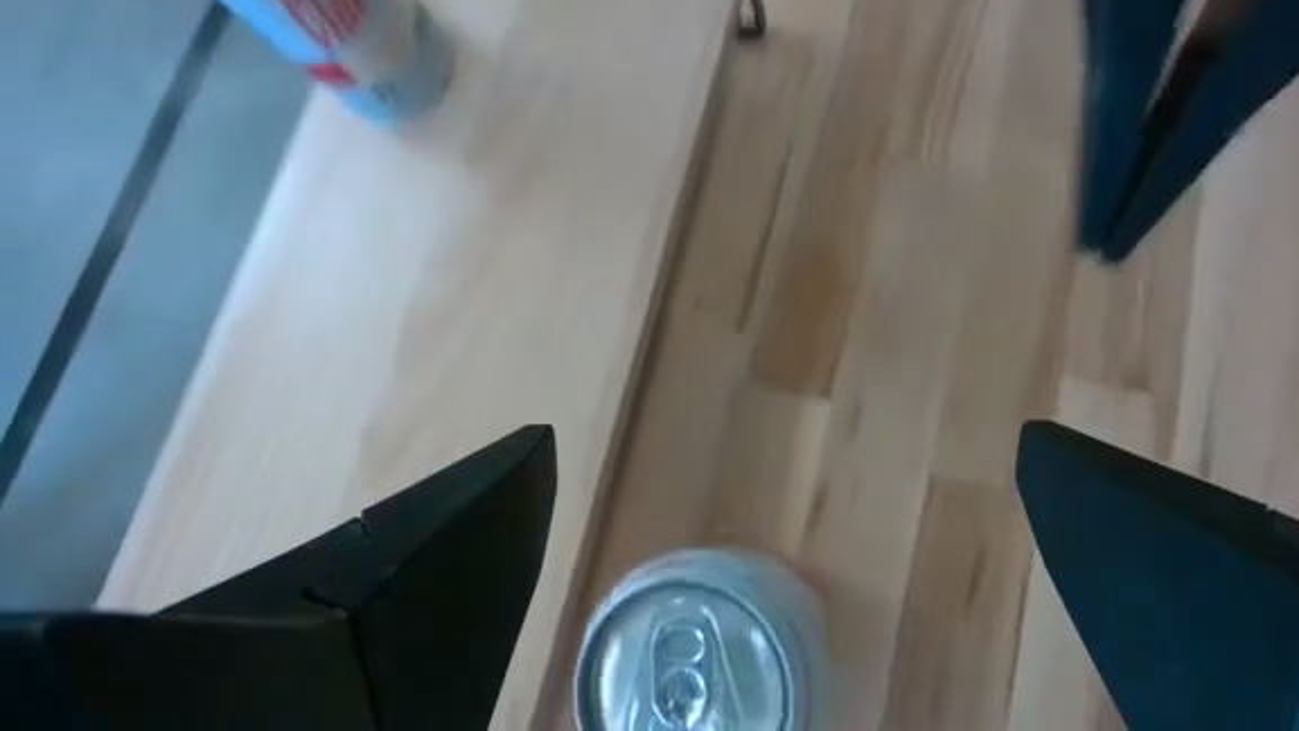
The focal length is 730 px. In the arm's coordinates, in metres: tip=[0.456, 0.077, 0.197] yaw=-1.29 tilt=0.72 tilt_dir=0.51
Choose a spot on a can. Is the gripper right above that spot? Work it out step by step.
Can: at (704, 648)
Spot straight below the gripper: (852, 546)
Offset right in the picture ≈ -0.032 m
Offset up in the picture ≈ -0.031 m
Picture right, in the arm's axes = (cos(yaw), sin(yaw)) = (cos(-1.29), sin(-1.29)) = (0.277, -0.961)
Picture up, in the arm's axes = (-sin(yaw), cos(yaw)) = (0.961, 0.277)
Move = offset right · picture right + offset up · picture up = -0.032 · (0.277, -0.961) + (-0.031) · (0.961, 0.277) = (-0.039, 0.022) m
Goal = tip + move = (0.456, 0.077) + (-0.039, 0.022) = (0.417, 0.099) m
Distance to move = √((-0.039)² + 0.022²) = 0.045 m
Lined up (within 0.02 m)? 0.045 ≥ 0.02, so no
